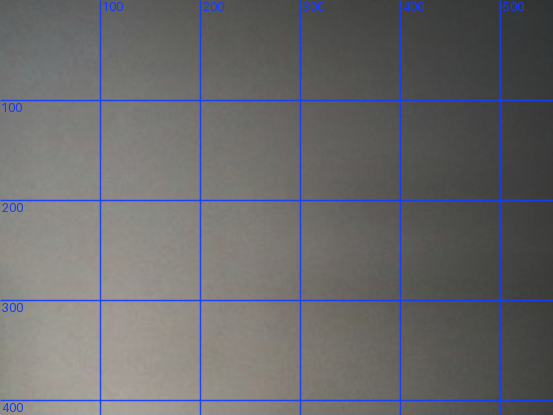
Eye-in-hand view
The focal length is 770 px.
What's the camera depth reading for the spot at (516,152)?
0.685 m

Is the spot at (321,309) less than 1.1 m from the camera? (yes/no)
yes

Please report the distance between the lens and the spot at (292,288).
0.683 m

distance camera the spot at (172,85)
0.645 m

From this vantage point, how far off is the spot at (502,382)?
0.716 m

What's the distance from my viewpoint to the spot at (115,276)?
0.666 m

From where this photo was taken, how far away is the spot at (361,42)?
0.657 m

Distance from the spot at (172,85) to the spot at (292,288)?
0.206 m

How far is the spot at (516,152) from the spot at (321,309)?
0.217 m

